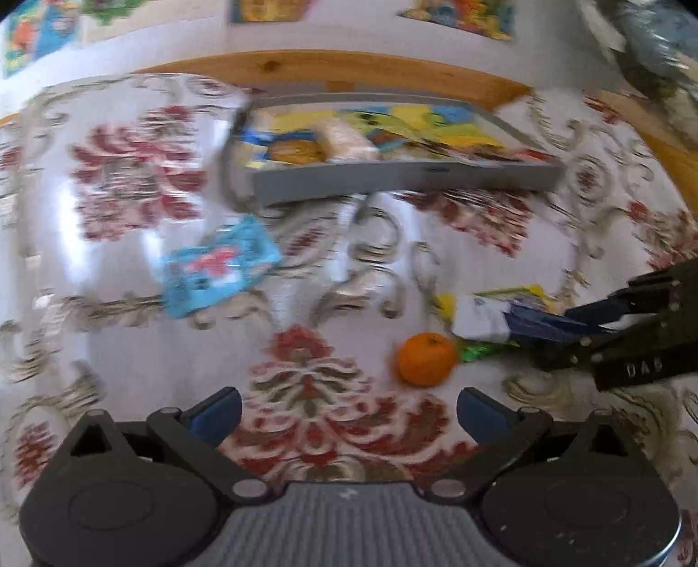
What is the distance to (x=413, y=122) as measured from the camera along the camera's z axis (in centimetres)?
45.6

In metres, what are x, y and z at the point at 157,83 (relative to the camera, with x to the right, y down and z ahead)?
(-0.234, -0.253, 0.313)

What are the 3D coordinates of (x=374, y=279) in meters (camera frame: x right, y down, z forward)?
(0.018, -0.003, 0.241)

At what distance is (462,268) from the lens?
26.9 cm

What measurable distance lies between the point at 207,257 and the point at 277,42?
1.492 ft

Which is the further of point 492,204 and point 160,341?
point 492,204

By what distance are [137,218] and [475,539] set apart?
304 mm

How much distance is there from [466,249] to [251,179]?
0.631 feet

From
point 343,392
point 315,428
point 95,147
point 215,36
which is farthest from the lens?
point 215,36

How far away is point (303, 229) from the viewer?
0.284m

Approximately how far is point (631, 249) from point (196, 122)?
472mm

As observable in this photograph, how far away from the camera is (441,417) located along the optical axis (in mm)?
175

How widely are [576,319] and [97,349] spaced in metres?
0.313

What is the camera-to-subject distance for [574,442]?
61 mm

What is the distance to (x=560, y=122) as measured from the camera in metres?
0.378

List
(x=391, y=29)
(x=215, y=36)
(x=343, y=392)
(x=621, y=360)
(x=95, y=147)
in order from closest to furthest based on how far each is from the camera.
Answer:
(x=621, y=360)
(x=343, y=392)
(x=95, y=147)
(x=215, y=36)
(x=391, y=29)

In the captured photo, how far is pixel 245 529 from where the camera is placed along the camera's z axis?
4.5cm

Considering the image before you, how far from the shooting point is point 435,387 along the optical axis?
0.654ft

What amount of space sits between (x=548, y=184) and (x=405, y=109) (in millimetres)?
255

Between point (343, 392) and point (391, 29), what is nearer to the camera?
point (343, 392)

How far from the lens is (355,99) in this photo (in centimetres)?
46.6

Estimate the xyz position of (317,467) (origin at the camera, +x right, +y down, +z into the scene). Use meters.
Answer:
(-0.016, 0.094, 0.154)

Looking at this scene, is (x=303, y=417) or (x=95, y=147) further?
(x=95, y=147)
